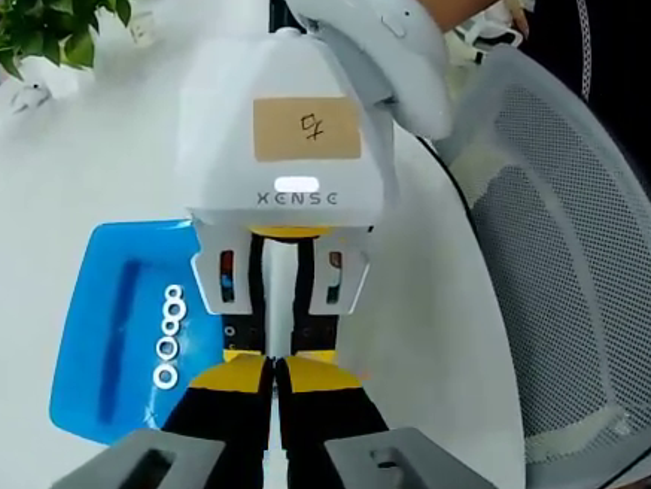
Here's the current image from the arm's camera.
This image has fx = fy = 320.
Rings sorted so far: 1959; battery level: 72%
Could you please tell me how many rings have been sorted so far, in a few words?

1959 rings

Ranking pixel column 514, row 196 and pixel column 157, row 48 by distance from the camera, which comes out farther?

pixel column 157, row 48

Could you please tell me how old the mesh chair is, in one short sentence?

I'm afraid the photo can't tell me how old the chair is.

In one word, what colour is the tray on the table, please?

Blue

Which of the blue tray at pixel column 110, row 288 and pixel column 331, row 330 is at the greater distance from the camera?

the blue tray at pixel column 110, row 288

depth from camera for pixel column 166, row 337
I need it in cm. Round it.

21 cm

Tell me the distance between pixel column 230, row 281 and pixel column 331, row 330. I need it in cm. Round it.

6 cm

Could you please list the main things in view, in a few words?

Gripper, tray, white rings, plant, mesh chair, table

